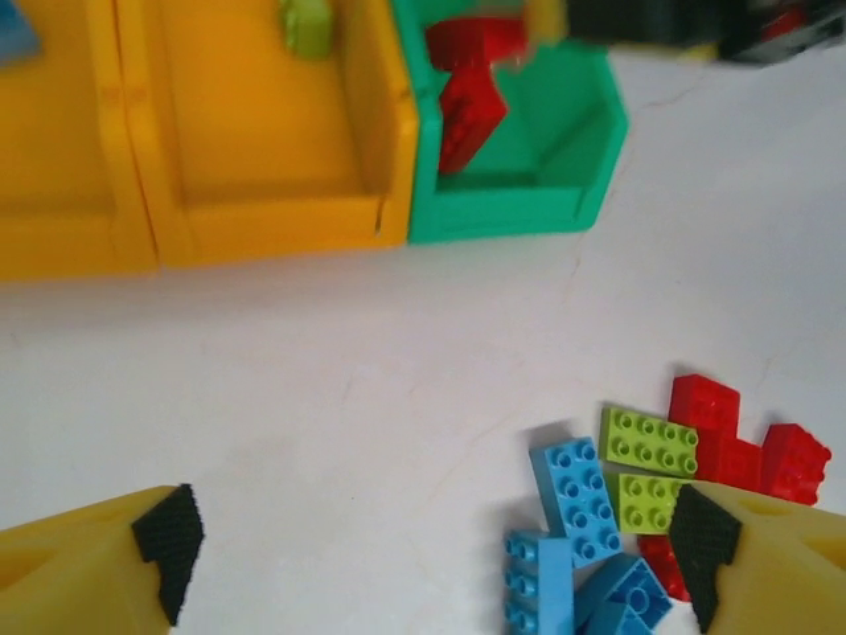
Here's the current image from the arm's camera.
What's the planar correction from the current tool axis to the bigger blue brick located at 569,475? right: 77 mm; down: 130 mm
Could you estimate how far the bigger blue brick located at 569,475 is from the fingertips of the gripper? about 213 mm
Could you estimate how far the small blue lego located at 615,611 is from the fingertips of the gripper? about 215 mm
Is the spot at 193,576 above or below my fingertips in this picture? below
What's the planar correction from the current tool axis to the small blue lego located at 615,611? right: 92 mm; down: 168 mm
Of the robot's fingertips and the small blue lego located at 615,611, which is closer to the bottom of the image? the small blue lego located at 615,611
